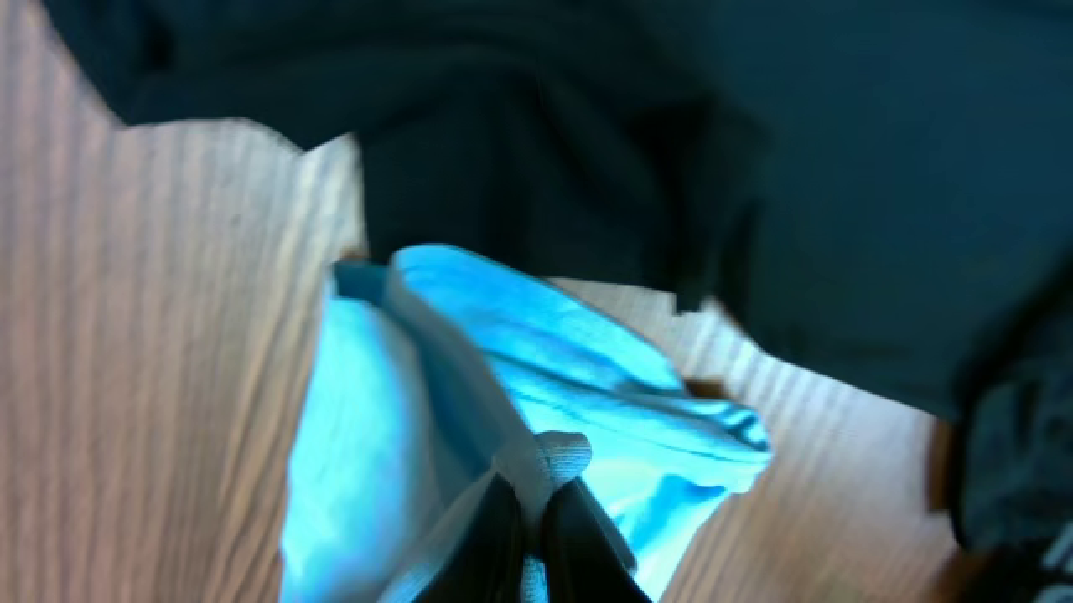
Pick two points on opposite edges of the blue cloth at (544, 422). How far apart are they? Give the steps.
Physical size ≈ 17.8 cm
Opposite edges: (300, 425), (758, 420)
Size in pixels = √((758 - 300)² + (425 - 420)²) = 458 px
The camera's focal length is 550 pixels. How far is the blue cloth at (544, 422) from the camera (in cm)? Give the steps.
Distance from the camera = focal length · physical size / size in pixels = 550 · 17.8 / 458 = 21.4 cm
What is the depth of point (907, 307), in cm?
22.5
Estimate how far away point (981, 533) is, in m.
0.25
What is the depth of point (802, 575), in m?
0.27
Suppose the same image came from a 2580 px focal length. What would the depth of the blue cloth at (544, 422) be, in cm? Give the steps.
Distance from the camera = focal length · physical size / size in pixels = 2580 · 17.8 / 458 = 100.3 cm
